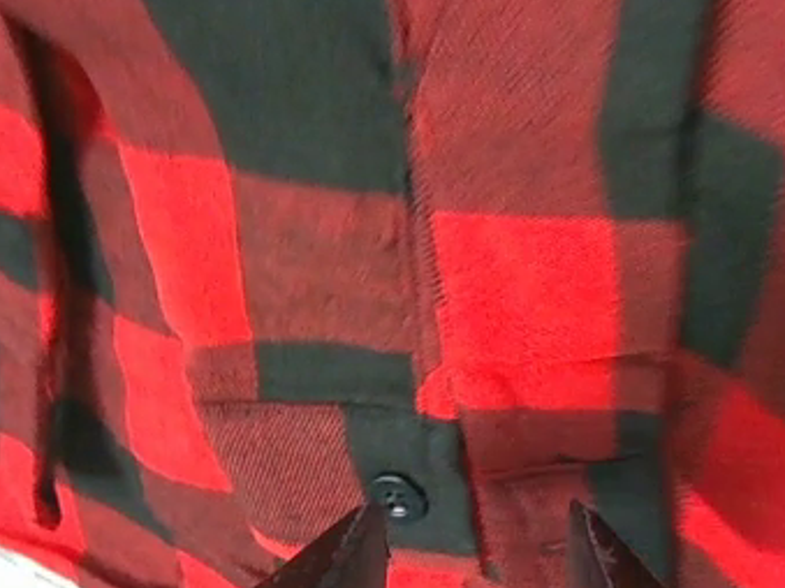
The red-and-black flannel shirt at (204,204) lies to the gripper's left.
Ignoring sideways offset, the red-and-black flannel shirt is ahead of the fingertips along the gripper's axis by 5.0 cm.
